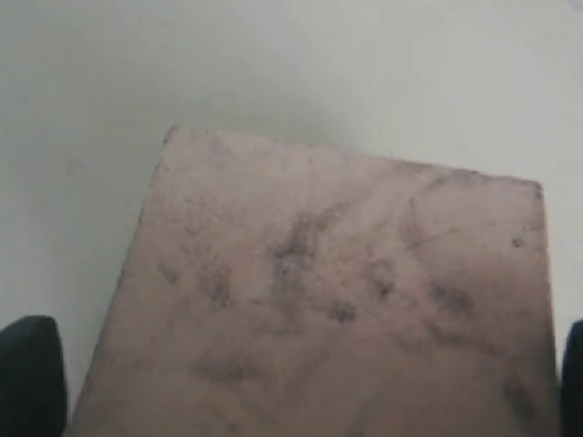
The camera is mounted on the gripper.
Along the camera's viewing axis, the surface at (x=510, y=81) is 25.3 centimeters out.
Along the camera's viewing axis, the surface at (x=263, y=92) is 24.6 centimeters out.
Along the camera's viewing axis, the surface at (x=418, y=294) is 11.7 centimeters out.
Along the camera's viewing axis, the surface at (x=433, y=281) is 11.8 centimeters out.
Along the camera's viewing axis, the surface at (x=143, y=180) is 22.5 centimeters out.
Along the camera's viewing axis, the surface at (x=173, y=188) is 12.7 centimeters out.
